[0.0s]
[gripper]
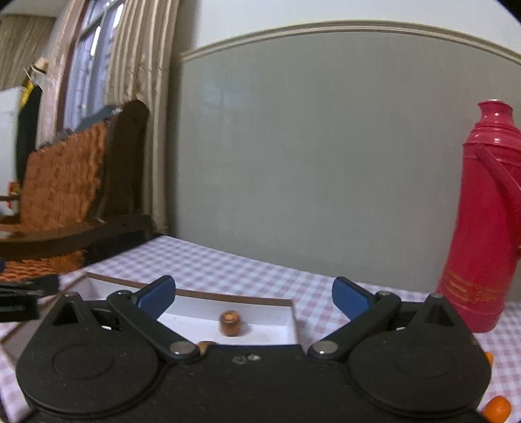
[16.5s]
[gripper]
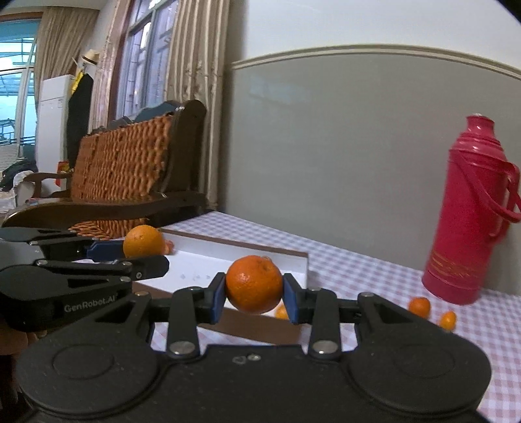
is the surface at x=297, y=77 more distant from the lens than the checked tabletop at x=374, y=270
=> Yes.
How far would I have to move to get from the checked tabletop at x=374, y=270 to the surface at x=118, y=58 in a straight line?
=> 237.0cm.
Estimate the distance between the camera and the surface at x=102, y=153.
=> 118.6cm.
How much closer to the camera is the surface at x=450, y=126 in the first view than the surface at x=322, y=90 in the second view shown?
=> 26.4cm.
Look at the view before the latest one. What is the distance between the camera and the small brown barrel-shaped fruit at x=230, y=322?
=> 28.5cm.
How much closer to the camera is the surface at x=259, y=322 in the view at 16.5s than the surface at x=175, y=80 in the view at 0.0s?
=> 35.3cm.
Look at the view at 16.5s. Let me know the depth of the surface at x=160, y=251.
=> 20.6cm.
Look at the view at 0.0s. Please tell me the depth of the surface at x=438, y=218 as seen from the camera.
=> 37.9cm.
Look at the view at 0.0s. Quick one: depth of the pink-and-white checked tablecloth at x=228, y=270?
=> 48.8cm.
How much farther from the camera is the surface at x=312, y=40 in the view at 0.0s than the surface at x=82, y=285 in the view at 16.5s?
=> 31.4cm.
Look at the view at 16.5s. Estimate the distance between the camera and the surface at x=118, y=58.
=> 153.9cm.
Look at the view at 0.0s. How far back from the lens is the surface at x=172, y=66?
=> 62.3cm.
